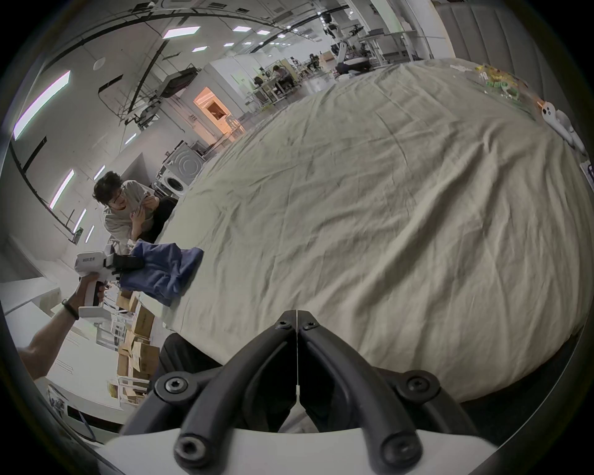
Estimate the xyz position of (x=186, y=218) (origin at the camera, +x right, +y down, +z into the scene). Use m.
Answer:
(-0.468, -0.083, 0.645)

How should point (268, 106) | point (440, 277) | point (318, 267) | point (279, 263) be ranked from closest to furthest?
point (440, 277)
point (318, 267)
point (279, 263)
point (268, 106)

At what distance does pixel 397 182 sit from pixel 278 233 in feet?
0.616

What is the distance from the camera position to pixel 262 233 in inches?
11.51

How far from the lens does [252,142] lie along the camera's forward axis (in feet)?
2.253

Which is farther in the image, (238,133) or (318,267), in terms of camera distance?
(238,133)

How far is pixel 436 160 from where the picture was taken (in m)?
0.178

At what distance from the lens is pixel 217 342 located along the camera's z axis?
0.717 feet

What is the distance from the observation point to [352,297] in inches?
6.41

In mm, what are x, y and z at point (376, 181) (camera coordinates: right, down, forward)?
(109, -78, 220)

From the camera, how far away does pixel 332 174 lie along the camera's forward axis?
27.5 centimetres

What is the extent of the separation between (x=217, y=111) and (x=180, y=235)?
7964 millimetres

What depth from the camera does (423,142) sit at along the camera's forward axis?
205 mm

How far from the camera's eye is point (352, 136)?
0.308 meters

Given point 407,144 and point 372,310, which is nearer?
point 372,310

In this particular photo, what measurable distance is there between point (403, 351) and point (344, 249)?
0.408 ft

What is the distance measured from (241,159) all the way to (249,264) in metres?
0.511

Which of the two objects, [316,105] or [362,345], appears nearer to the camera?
[362,345]

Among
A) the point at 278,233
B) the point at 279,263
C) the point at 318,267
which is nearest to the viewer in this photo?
the point at 318,267

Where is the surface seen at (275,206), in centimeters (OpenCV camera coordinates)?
(-4.0, -5.6, 31.3)

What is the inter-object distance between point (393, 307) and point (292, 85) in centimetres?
651.2

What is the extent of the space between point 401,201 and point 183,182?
9.637 feet

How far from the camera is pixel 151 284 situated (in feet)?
1.129
